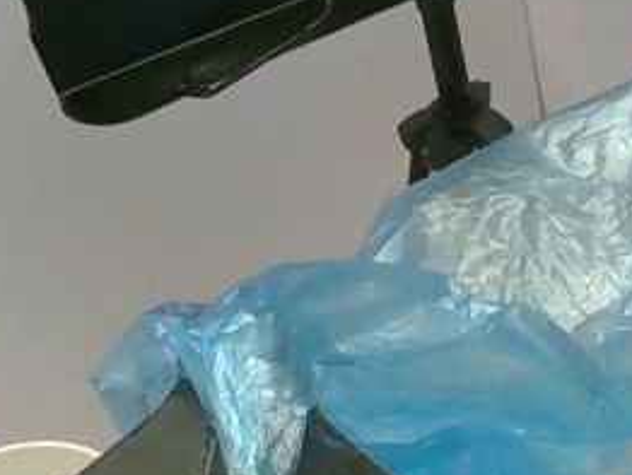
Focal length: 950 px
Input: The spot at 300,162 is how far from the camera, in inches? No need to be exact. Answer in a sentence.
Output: The camera is separated from the spot at 300,162 by 32 in.
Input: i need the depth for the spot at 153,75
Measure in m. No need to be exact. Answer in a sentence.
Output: The distance from the camera to the spot at 153,75 is 0.43 m.
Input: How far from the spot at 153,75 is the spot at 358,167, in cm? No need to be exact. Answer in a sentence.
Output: The distance separating the spot at 358,167 and the spot at 153,75 is roughly 43 cm.
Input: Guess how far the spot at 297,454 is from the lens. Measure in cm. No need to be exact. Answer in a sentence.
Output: The spot at 297,454 lies at roughly 10 cm from the camera.
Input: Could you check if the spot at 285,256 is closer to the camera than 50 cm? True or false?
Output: false
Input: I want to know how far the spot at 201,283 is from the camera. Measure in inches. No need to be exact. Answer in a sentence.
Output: The spot at 201,283 appears at a camera distance of 31 in.
